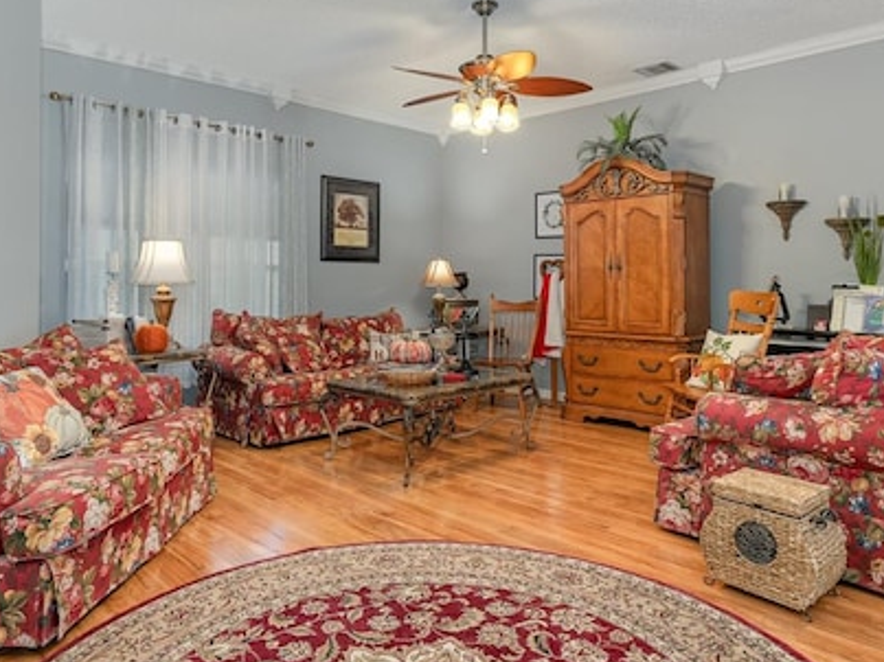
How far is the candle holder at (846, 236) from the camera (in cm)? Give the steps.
Opposite edges: (824, 223), (869, 223)
Actual size ≈ 30.5 cm
Apparent size = 869 - 824 = 45 px
Focal length ≈ 670 px
Distance = focal length × actual size / apparent size = 670 × 30.5 / 45 = 454.1 cm
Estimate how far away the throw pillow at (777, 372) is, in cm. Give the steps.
Opposite edges: (733, 375), (818, 368)
Actual size ≈ 35.4 cm
Apparent size = √((818 - 733)² + (375 - 368)²) = 85 px
Distance = focal length × actual size / apparent size = 670 × 35.4 / 85 = 279.0 cm
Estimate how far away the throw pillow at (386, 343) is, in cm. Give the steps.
Opposite edges: (366, 337), (406, 337)
Actual size ≈ 28.0 cm
Apparent size = 406 - 366 = 40 px
Distance = focal length × actual size / apparent size = 670 × 28.0 / 40 = 469.0 cm
